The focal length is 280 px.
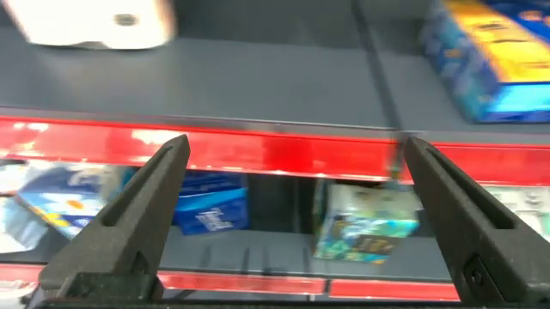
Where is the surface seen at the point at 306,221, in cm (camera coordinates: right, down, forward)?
(7.5, 15.7, 66.0)

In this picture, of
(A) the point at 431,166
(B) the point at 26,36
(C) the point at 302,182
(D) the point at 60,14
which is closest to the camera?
(A) the point at 431,166

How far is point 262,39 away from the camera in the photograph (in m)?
0.344

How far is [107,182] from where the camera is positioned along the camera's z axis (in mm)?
474

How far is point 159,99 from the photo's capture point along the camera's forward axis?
267 mm

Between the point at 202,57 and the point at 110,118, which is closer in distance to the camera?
the point at 110,118

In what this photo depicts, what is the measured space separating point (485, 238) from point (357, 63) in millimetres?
276

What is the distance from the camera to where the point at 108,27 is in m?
0.298

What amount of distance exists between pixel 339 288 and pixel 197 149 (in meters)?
0.485

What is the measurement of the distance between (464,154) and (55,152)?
14.66 inches

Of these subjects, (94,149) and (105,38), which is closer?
(94,149)

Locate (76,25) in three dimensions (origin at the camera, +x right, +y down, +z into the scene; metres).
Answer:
(-0.210, -0.138, 0.298)

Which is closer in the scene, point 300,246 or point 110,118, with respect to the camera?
point 110,118

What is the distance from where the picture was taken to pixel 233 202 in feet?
1.795

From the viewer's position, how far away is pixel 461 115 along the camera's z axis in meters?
0.268

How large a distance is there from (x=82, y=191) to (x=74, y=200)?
29mm

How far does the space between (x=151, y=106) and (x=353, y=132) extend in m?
0.186

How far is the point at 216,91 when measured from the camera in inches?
10.94

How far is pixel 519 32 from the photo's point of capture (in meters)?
0.262

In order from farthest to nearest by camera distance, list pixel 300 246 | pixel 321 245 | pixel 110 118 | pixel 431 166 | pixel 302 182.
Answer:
pixel 302 182, pixel 300 246, pixel 321 245, pixel 110 118, pixel 431 166

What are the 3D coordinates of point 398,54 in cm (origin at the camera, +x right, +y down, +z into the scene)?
(14.7, -11.9, 33.3)

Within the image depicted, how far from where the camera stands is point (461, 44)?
27.4 cm

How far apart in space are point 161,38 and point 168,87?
0.081 meters
